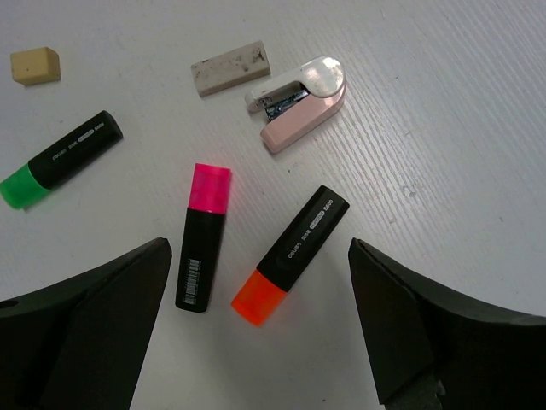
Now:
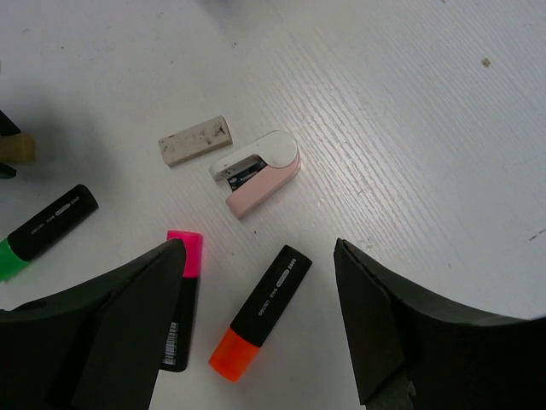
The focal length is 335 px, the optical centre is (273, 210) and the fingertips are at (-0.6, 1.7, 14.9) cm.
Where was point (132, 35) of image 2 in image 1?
out of view
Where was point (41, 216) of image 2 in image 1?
[63, 142]
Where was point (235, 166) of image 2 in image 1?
[273, 93]
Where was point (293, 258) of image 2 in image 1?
[329, 199]
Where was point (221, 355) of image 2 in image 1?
[245, 298]
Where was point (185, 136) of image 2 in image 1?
[220, 61]
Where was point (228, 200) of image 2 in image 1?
[262, 132]
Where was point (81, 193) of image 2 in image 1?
[106, 119]
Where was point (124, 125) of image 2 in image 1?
[155, 49]
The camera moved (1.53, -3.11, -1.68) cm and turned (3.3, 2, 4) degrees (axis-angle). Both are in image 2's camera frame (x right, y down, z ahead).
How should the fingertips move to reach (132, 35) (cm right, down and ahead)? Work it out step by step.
Match in image 1: out of view, so can't triangulate
Depth ≈ 27.5 cm
Right of the camera ≈ -11.7 cm
Down from the camera ≈ -14.5 cm
From the fingertips = (right, down, depth) - fingertips = (-11.7, -14.5, 27.5) - (-0.6, 1.7, 14.9) = (-11.1, -16.2, 12.6) cm
Between the fingers? no
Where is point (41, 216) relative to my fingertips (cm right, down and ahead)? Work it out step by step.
Match in image 1: (63, 142)
Lens distortion: small
With the camera's turn undone = (63, 142) rotated by (-3.3, -2, -4) degrees = (45, 176)
Shift in y = 176 - 216 = -40 px
Pixels from centre = 176 - 210 = -34 px
Depth = (focal length · move down - pixels from centre · move ahead) / shift = (335 · (-3.11) - (-34) · (-1.68)) / (-40) = (-1041.85 - 57.12) / (-40) = -1098.97 / (-40) = 27.5 cm
Right of the camera ≈ -19.3 cm
Down from the camera ≈ 0.5 cm
From the fingertips = (right, down, depth) - fingertips = (-19.3, 0.5, 27.5) - (-0.6, 1.7, 14.9) = (-18.7, -1.2, 12.6) cm
Between the fingers? no
